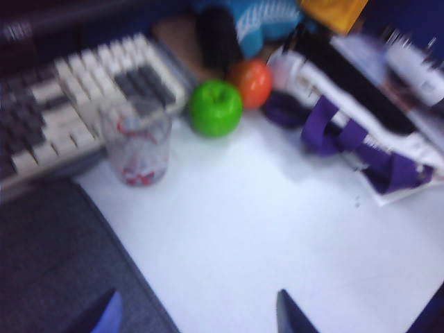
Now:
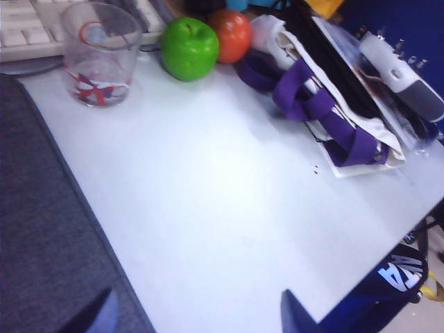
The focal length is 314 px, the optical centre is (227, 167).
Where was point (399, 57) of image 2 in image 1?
[431, 67]
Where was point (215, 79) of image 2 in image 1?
[243, 127]
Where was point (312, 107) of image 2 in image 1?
[343, 141]
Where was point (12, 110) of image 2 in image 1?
[75, 214]
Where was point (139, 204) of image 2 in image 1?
[193, 275]
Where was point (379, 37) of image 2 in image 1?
[407, 44]
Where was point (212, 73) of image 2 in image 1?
[239, 123]
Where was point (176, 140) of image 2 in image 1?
[216, 202]
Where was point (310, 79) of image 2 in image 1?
[336, 114]
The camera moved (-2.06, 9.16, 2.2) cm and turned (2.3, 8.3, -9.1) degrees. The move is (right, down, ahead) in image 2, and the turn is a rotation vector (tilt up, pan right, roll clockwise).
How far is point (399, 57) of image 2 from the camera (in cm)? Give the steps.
Match in image 1: (431, 67)
Lens distortion: small
Corrected for the turn = (431, 67) rotated by (-2.3, -8.3, 9.1) degrees = (381, 115)
Disparity in y = 115 - 57 = 58 px
Pixels from centre = 115 - 167 = -52 px
Depth = (focal length · move down - pixels from centre · move ahead) / disparity = (314 · 9.16 - (-52) · 2.2) / 58 = (2876.24 - (-114.4)) / 58 = 2990.64 / 58 = 51.6 cm
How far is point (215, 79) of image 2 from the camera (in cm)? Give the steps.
Match in image 1: (243, 127)
Lens distortion: small
Corrected for the turn = (243, 127) rotated by (-2.3, -8.3, 9.1) degrees = (203, 139)
Disparity in y = 139 - 79 = 60 px
Pixels from centre = 139 - 167 = -28 px
Depth = (focal length · move down - pixels from centre · move ahead) / disparity = (314 · 9.16 - (-28) · 2.2) / 60 = (2876.24 - (-61.6)) / 60 = 2937.84 / 60 = 49.0 cm
